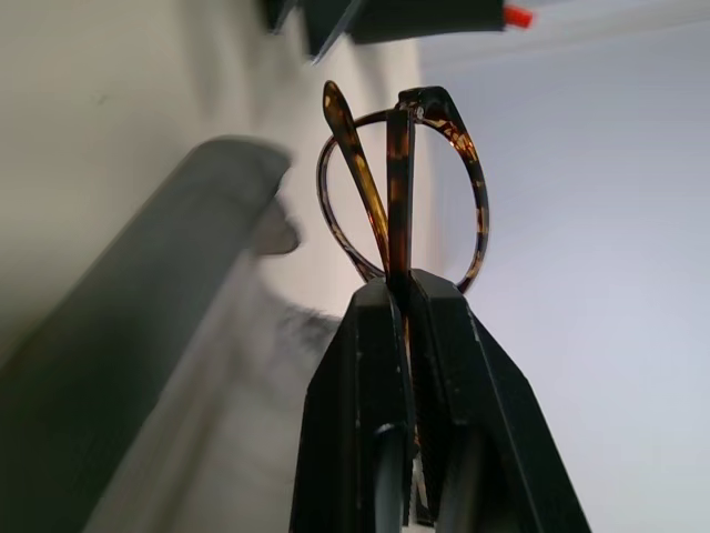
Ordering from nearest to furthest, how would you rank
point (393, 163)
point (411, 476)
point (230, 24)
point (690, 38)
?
1. point (411, 476)
2. point (393, 163)
3. point (230, 24)
4. point (690, 38)

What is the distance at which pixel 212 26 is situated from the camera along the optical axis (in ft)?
0.555

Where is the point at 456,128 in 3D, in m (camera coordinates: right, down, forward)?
(0.025, -0.032, 0.102)

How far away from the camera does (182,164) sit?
0.148m

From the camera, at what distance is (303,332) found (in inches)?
7.93

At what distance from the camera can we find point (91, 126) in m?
0.115

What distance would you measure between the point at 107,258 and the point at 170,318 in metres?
0.027

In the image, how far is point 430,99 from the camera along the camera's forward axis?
0.097m

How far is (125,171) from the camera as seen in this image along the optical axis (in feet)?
0.414

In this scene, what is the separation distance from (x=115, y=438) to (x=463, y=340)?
75 millimetres

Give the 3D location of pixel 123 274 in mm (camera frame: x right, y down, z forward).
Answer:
(-58, 2, 112)

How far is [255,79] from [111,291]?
0.429 ft

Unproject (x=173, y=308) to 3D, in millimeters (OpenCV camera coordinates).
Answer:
(-44, 11, 108)

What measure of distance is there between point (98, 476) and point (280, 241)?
112mm

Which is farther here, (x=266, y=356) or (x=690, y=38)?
(x=690, y=38)

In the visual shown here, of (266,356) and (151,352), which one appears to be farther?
(266,356)

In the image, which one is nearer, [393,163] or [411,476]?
[411,476]

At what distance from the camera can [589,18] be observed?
846mm

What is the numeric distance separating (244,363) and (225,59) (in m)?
0.123

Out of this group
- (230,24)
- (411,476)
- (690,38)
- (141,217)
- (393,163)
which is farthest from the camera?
(690,38)

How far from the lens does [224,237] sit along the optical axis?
0.410 ft

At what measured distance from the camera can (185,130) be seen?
153 millimetres

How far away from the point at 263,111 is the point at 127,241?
10.9cm
